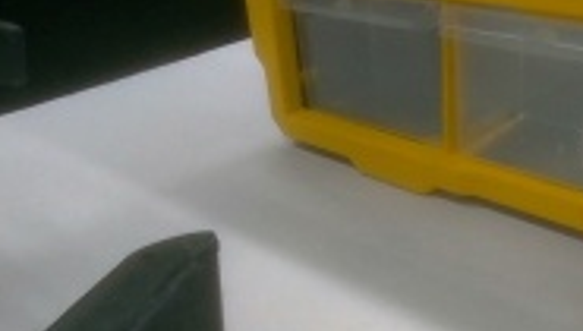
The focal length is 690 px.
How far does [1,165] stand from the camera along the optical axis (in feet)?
1.59

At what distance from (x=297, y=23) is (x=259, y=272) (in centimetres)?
17.0

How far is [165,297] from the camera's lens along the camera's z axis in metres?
0.08

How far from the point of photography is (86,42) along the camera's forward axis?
610 mm

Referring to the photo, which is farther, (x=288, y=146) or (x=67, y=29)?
(x=67, y=29)

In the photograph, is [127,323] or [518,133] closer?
[127,323]

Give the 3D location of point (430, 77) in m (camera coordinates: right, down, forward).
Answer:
(0.074, -0.047, 0.363)

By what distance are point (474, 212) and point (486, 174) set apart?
0.02m

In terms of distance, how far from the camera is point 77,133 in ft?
1.70

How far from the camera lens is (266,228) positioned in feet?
1.20

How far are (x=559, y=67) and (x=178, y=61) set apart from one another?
414 millimetres

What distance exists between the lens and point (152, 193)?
420 millimetres

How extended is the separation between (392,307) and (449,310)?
0.03 metres

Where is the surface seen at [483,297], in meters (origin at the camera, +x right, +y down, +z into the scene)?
(0.084, 0.058, 0.287)

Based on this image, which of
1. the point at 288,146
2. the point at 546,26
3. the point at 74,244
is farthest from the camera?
the point at 288,146

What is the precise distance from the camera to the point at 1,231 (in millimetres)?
401

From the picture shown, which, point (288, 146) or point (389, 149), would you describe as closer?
point (389, 149)

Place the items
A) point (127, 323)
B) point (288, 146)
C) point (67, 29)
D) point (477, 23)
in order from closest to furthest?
1. point (127, 323)
2. point (477, 23)
3. point (288, 146)
4. point (67, 29)

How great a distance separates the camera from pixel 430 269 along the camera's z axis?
312 millimetres

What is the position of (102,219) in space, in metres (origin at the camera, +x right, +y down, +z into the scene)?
(-0.102, 0.031, 0.399)

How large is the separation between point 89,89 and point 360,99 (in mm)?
278

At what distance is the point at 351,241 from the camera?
344mm

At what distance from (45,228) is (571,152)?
0.920ft
